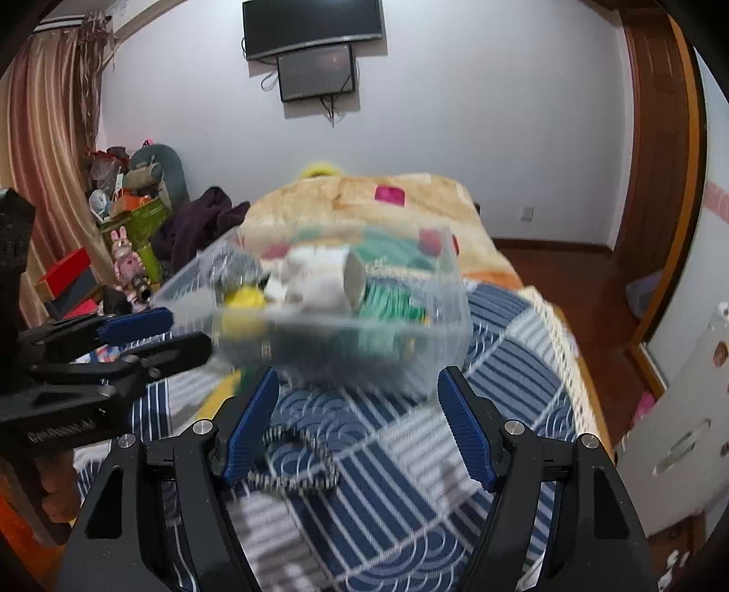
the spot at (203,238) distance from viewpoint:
0.702 m
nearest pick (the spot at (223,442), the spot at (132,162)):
The spot at (223,442)
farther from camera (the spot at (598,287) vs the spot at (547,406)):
The spot at (598,287)
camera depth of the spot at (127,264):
0.855 m
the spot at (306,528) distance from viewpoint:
0.124 m
